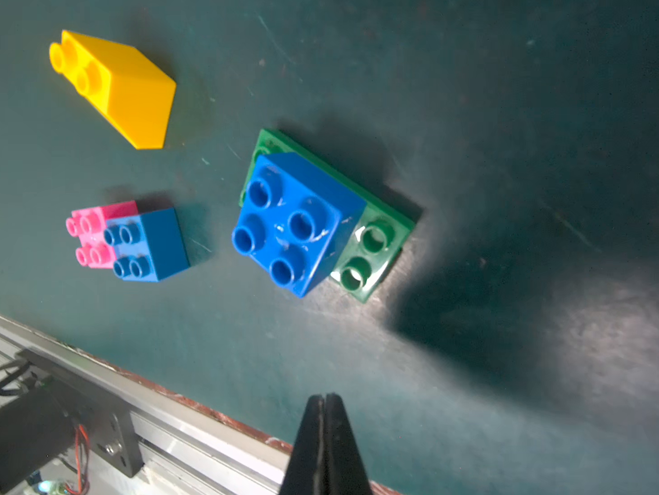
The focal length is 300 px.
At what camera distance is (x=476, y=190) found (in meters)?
0.10

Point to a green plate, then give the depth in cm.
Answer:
[369,245], 10.5 cm

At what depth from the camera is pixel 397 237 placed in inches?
4.00

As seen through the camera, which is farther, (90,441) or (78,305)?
(90,441)

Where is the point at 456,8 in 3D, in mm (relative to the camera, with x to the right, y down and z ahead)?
(35, -62, 86)

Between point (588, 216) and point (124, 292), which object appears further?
point (124, 292)

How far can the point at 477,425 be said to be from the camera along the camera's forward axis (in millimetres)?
115

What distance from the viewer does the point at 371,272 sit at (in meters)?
0.11

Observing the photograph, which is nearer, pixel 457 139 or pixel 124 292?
pixel 457 139

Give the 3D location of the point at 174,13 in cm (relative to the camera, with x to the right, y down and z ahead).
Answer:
(-6.7, -9.4, 12.6)

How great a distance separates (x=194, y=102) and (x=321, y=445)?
13.5cm

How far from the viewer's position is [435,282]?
108 millimetres

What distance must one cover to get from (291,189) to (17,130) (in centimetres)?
25.6

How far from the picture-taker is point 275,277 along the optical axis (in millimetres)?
97

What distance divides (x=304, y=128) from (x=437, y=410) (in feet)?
0.37

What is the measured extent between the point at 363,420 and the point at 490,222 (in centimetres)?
9.6

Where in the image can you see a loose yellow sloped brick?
[116, 87]

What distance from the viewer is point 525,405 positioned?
10.6 centimetres

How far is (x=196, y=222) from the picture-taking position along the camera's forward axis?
15.2cm
